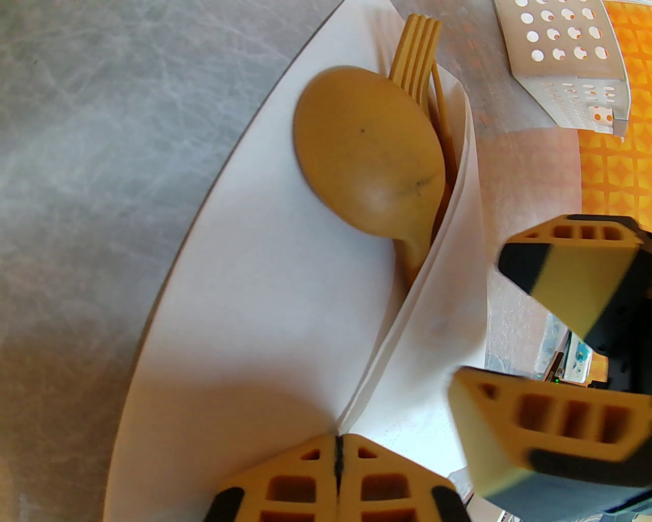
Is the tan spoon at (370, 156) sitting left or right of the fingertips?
right

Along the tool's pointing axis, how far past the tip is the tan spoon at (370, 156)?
12 millimetres

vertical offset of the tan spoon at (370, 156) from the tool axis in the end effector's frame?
72 millimetres up

